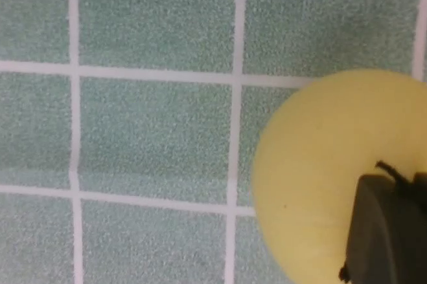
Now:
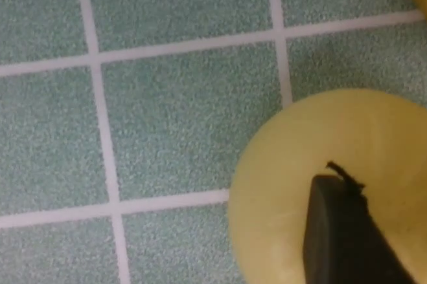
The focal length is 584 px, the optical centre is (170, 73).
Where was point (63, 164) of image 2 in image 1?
[372, 39]
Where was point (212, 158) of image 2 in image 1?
out of view
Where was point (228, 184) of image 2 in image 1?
out of view
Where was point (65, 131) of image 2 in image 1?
[382, 7]
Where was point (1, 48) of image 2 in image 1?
out of view
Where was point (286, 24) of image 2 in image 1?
out of view
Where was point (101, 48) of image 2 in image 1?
out of view
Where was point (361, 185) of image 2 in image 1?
on the gripper
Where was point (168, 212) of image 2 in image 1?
out of view
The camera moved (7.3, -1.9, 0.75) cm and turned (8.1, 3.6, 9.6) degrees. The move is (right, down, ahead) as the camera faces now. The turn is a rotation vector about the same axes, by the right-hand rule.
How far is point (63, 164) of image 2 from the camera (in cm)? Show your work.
In image 1: (372, 39)
Lens distortion: small
Without the rotation = (372, 39) rotated by (-8.1, -3.6, -9.6) degrees = (330, 92)
Parallax in x = 330 - 63 = 267 px
Pixels from centre = 330 - 170 = 160 px
Depth = (focal length × move right - pixels from centre × move ahead) / parallax = (584 × 7.3 - 160 × 0.75) / 267 = (4263.2 - 120) / 267 = 4143.2 / 267 = 15.5 cm
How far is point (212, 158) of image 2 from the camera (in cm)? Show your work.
In image 1: out of view, so can't triangulate
Depth by eye ≈ 15.3 cm
